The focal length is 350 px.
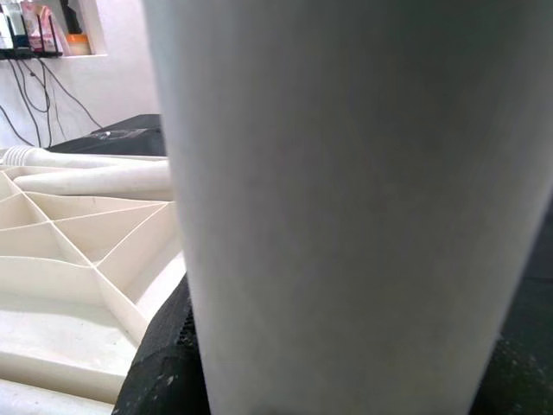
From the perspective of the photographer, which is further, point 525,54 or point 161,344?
point 161,344

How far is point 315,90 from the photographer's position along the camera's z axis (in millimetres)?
44

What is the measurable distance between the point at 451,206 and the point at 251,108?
30 mm

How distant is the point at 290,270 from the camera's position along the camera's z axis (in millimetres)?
53

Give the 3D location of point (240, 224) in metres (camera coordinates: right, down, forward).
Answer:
(-0.006, 0.003, 0.053)

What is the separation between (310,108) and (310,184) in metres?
0.01

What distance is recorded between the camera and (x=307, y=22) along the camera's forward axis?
41 millimetres

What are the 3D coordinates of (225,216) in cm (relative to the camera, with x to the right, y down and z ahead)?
(-0.8, 0.2, 5.4)

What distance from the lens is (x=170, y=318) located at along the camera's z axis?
0.218 ft

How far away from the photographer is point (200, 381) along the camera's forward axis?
61 millimetres

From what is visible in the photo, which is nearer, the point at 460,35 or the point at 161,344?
the point at 460,35

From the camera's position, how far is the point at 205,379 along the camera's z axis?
0.204 feet

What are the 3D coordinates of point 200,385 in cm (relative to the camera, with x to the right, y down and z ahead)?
(-1.3, 3.2, 6.1)

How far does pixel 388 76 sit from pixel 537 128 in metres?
0.02

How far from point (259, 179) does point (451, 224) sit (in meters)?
0.03

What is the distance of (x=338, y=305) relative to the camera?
2.12 inches

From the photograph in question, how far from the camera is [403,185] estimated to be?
0.05 metres

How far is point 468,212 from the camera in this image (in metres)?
0.05

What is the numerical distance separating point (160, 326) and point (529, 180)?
0.216ft

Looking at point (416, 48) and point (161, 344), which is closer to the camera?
point (416, 48)

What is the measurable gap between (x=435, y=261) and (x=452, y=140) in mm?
18
